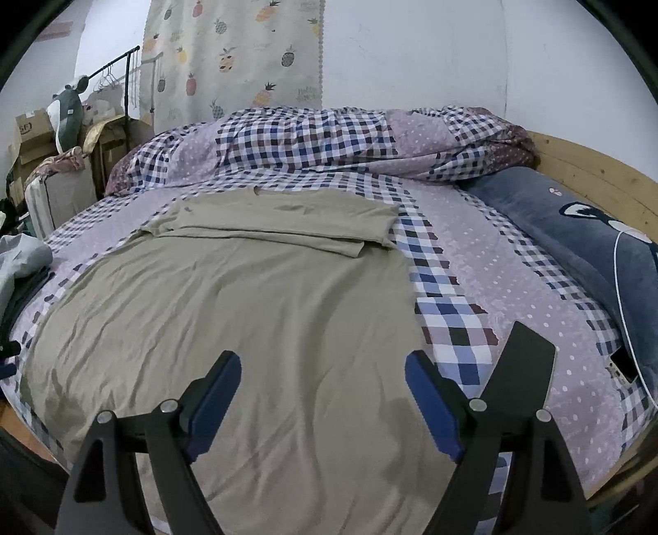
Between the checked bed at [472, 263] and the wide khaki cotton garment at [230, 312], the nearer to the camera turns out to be the wide khaki cotton garment.
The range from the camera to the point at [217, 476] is 5 in.
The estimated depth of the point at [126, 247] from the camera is 15 in.
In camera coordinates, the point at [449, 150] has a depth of 29 in.
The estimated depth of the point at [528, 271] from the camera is 16 in.
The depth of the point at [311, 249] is 15 in.
